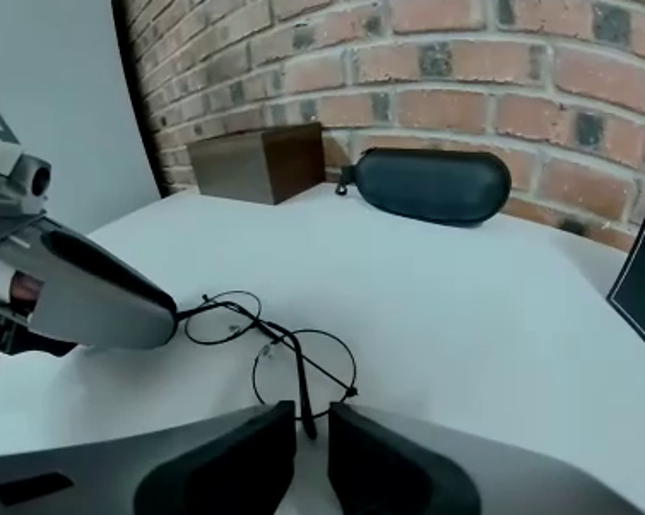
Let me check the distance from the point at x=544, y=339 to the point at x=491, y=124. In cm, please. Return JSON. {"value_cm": 24.6}
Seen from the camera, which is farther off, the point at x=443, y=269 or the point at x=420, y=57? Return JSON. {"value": "point at x=420, y=57"}
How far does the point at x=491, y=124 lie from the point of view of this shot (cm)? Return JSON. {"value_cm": 25.4}
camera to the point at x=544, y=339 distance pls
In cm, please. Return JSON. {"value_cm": 12.8}
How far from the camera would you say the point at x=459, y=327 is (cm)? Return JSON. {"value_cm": 14.7}
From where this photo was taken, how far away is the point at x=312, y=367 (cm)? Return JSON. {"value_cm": 13.6}
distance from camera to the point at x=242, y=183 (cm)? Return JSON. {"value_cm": 36.5}
